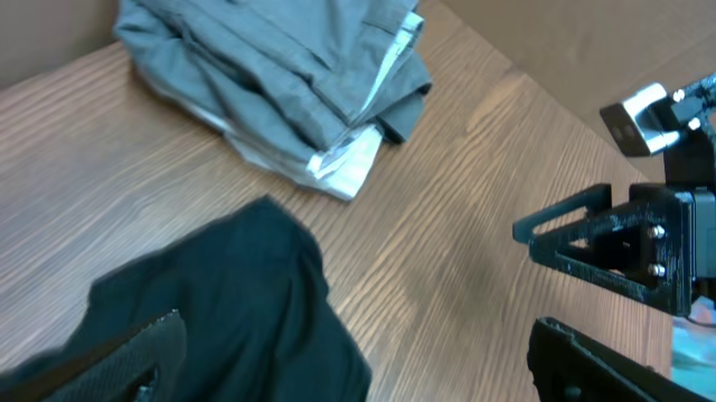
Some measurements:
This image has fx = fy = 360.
TCP to the cloth near (294, 72) along tool axis - 287 mm
gripper-frame offset to the black garment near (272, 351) - left: 73 mm / down: 174 mm / forward: 147 mm
the cloth near (294, 72) horizontal offset from tool tip - left: 61 mm
